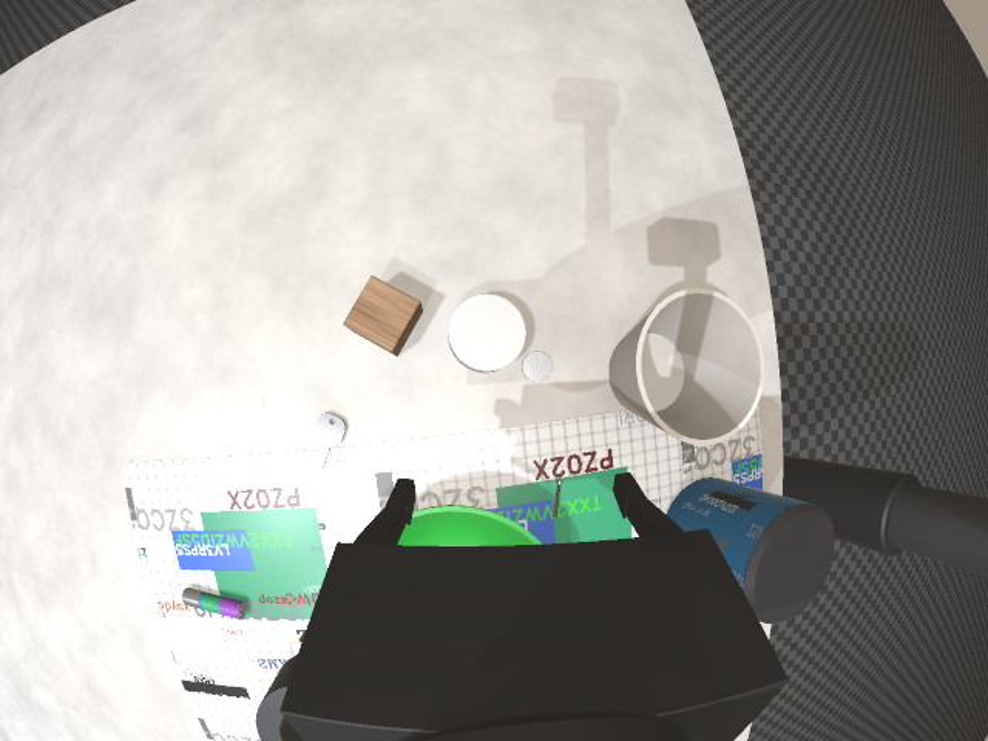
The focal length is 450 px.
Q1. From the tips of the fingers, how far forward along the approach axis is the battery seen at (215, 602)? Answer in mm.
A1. 25 mm

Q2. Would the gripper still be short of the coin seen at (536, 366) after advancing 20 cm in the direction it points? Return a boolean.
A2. false

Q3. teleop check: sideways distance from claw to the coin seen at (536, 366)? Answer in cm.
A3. right by 2.1 cm

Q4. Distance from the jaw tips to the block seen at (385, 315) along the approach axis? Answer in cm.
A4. 10.2 cm

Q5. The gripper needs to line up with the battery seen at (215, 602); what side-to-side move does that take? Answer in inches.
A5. left by 8.2 in

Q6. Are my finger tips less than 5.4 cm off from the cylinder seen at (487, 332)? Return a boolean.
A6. false

